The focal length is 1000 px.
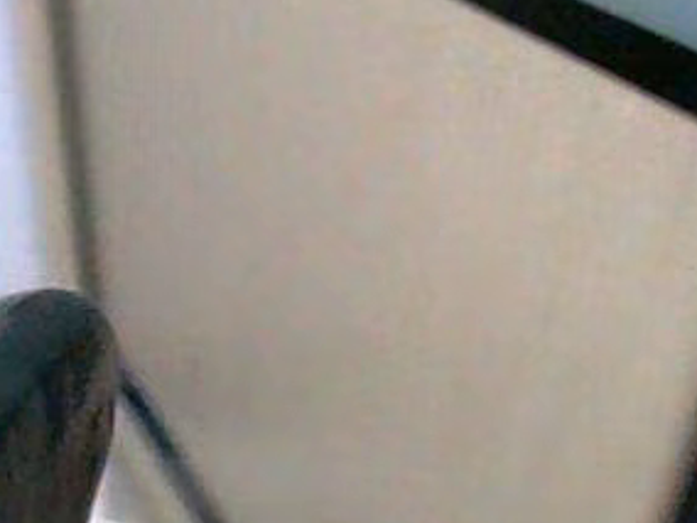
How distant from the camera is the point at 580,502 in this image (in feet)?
1.380

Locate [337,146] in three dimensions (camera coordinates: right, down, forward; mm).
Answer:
(-6, -59, 520)

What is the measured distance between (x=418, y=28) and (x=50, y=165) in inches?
25.67

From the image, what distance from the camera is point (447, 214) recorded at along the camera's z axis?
45.0 cm

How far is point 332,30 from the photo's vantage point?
0.497m

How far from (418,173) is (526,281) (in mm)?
80

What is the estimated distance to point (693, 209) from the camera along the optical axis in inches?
12.93

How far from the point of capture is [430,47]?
43.1cm

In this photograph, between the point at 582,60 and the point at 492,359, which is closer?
the point at 582,60

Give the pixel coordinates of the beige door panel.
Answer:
[388, 386]

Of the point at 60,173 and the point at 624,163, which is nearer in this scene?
the point at 624,163

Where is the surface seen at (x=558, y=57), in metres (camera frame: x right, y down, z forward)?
(0.077, -0.074, 0.368)

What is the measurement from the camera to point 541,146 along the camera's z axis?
1.269ft

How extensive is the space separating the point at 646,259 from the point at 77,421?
0.295 m

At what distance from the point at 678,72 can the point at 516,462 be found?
0.203 metres

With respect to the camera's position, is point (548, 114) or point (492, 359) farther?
point (492, 359)

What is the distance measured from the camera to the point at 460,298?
1.506 ft

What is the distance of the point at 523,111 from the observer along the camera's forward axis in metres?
0.391
